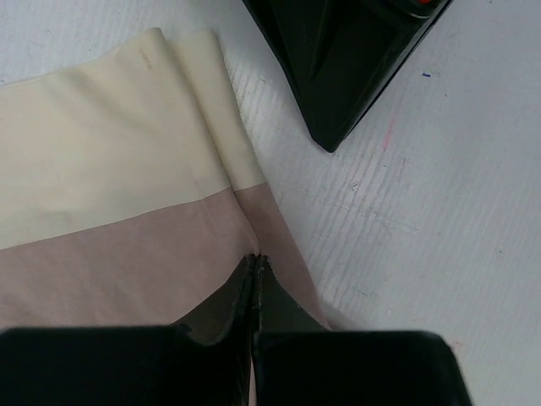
If I'm looking through this camera, how far away is the spot at (271,228)?
Answer:
around 161 millimetres
What is the depth value of the spot at (250,165)?
Answer:
around 158 millimetres
Depth estimate for the spot at (467,316), please.
Answer:
around 169 millimetres
How far away from the viewer does the spot at (265,305) sit?
Answer:
around 88 millimetres
Kindly provide the distance between the spot at (158,177) and the spot at (271,228).
Answer:
around 60 millimetres
What is the depth value of the spot at (522,222)?
Answer:
around 162 millimetres
Give the depth of the spot at (158,177) relative to the camera.
Answer:
around 159 millimetres
